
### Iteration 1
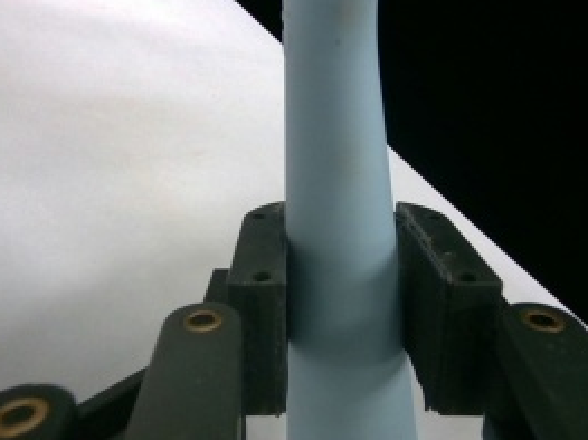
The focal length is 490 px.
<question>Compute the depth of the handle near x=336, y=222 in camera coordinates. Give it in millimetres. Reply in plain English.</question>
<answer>Estimated at 88 mm.</answer>
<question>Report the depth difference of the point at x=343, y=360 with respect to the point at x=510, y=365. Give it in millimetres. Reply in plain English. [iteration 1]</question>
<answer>I'd say 22 mm.</answer>
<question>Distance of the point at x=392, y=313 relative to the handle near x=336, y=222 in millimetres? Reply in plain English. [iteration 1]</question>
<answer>About 20 mm, straight-line.</answer>

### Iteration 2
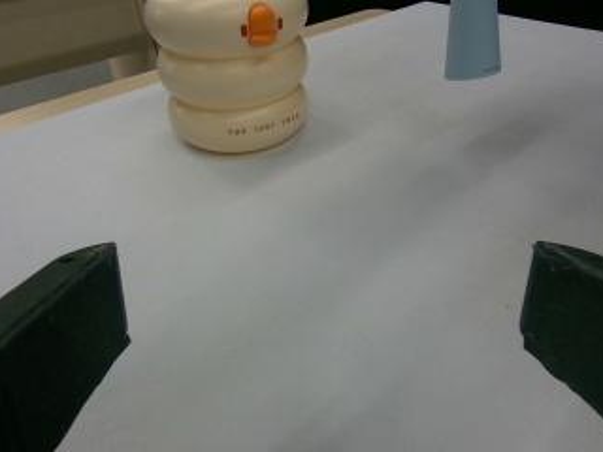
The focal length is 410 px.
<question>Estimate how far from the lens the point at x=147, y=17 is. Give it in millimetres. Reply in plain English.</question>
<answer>The depth is 241 mm.</answer>
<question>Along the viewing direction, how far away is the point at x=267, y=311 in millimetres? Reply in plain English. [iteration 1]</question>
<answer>Its depth is about 75 mm.</answer>
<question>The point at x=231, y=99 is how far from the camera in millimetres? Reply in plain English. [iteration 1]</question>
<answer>That's 320 mm.</answer>

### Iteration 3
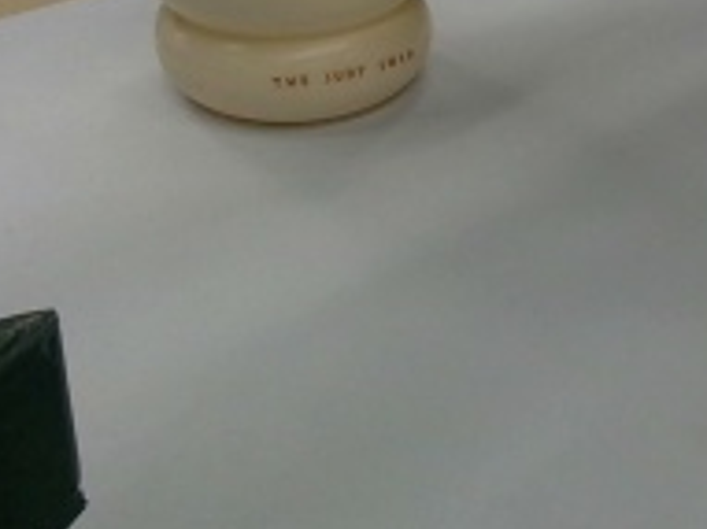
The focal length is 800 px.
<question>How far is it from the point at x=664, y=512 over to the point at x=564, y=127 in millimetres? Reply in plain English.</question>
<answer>Straight line: 159 mm.</answer>
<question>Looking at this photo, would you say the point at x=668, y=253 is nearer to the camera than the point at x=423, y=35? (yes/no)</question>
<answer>Yes</answer>
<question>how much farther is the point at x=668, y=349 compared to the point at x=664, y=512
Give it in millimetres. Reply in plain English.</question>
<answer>That's about 36 mm.</answer>
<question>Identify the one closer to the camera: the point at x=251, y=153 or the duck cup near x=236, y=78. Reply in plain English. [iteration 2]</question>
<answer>Closer: the duck cup near x=236, y=78</answer>
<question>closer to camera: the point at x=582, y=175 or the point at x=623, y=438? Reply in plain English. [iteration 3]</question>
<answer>The point at x=623, y=438 is closest.</answer>
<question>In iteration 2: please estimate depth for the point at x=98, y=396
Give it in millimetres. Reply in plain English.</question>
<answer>Roughly 152 mm from the viewpoint.</answer>
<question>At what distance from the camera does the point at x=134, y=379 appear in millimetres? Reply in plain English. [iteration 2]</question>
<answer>The depth is 158 mm.</answer>
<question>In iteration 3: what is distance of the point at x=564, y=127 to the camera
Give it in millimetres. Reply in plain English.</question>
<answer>285 mm from the camera.</answer>
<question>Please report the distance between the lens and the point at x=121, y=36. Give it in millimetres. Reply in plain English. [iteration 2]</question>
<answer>Approximately 1511 mm.</answer>
